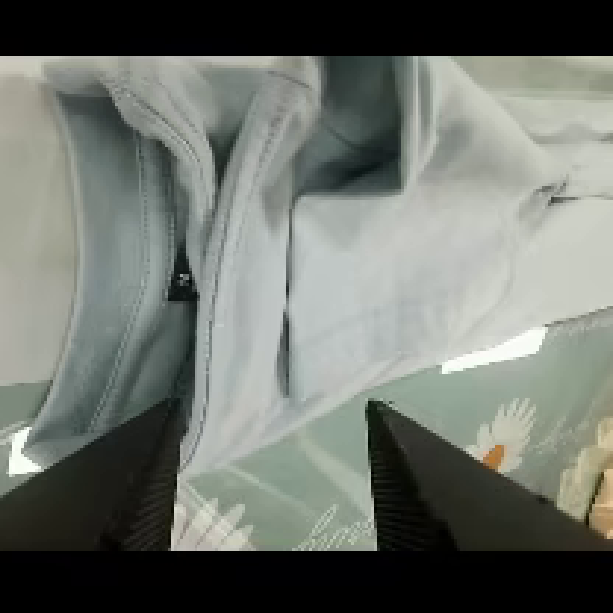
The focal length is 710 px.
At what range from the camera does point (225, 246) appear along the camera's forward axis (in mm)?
196

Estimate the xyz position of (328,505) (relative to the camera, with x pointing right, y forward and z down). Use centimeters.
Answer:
(1.2, 39.1, 11.0)

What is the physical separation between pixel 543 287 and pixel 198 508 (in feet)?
0.771

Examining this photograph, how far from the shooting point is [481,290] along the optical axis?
336mm

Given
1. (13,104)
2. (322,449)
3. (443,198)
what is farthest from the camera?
(322,449)

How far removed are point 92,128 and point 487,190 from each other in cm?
16.6

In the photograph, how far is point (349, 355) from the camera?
27.2 centimetres

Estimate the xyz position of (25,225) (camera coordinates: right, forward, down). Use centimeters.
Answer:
(-8.2, 20.4, -2.4)

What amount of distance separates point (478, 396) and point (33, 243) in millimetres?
342

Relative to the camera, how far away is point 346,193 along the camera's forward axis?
0.234 meters

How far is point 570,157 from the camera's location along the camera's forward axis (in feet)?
1.148

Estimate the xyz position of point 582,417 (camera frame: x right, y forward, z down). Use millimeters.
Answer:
(253, 656, 102)

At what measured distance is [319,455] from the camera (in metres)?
0.364

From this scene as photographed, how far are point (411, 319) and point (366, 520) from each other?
6.97 inches

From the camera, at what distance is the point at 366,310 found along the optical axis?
10.87 inches

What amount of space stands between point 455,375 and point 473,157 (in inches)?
8.21

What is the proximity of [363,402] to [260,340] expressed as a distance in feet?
0.535

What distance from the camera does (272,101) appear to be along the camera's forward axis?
184 mm

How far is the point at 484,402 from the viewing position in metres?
0.487

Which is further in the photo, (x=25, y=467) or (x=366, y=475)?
(x=366, y=475)

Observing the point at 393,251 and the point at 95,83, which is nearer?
the point at 95,83

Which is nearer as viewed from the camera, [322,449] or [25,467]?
[25,467]

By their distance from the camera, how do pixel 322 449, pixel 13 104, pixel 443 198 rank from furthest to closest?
pixel 322 449 → pixel 443 198 → pixel 13 104
